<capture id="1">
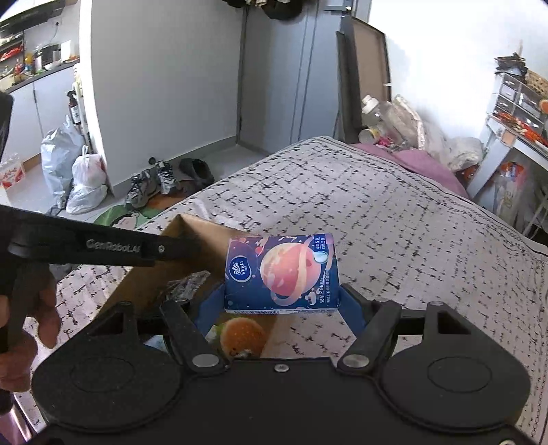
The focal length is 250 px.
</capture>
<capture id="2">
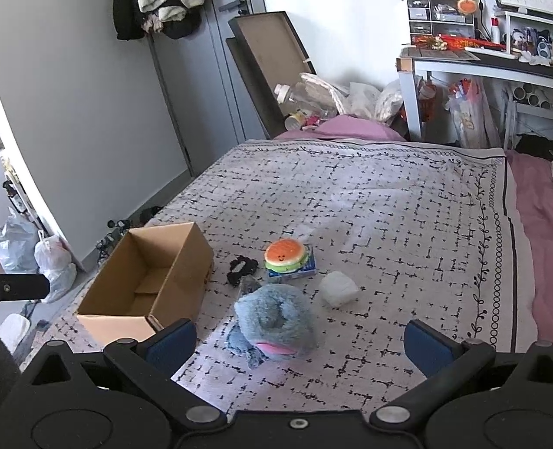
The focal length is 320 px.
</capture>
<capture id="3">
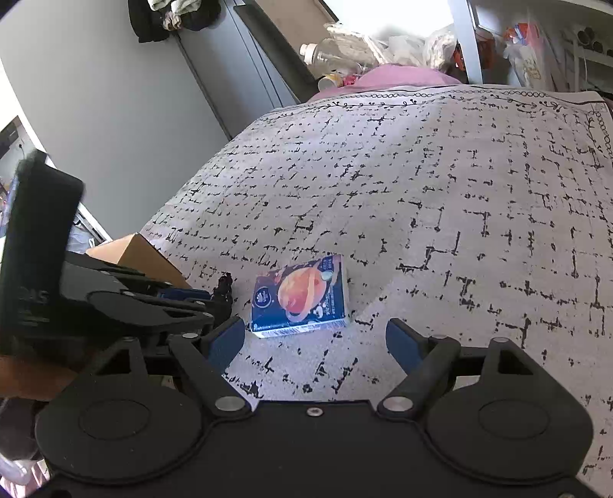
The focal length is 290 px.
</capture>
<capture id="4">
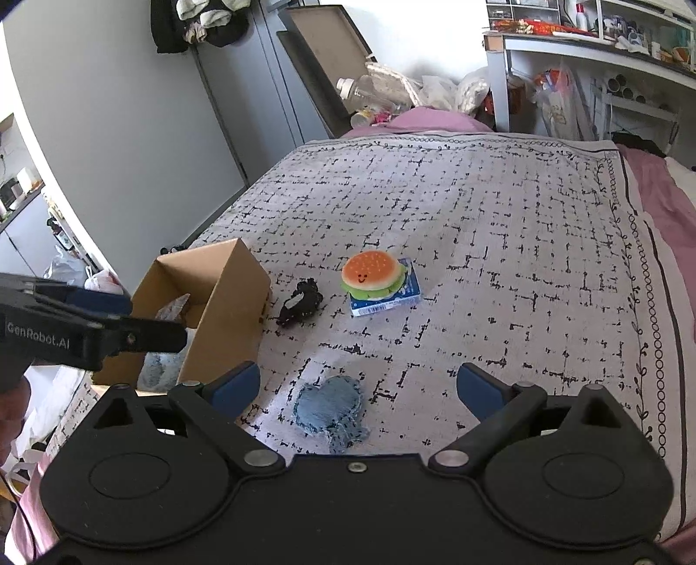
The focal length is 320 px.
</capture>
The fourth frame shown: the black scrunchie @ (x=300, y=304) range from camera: 35.9 cm
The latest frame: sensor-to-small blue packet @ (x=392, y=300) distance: 32.7 cm
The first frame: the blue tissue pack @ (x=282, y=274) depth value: 14.2 cm
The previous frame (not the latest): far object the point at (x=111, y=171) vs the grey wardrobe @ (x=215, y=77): The grey wardrobe @ (x=215, y=77)
